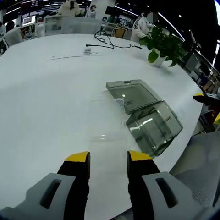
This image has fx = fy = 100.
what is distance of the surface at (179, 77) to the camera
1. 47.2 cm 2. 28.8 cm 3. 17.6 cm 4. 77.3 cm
4
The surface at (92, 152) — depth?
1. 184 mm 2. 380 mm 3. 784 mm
1
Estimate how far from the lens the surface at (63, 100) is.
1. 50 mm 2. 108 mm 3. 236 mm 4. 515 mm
3
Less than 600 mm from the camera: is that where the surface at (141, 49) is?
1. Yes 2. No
2
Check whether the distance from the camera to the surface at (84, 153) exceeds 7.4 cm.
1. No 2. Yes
2
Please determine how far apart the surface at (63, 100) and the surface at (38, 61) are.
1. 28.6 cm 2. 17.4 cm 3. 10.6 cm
1
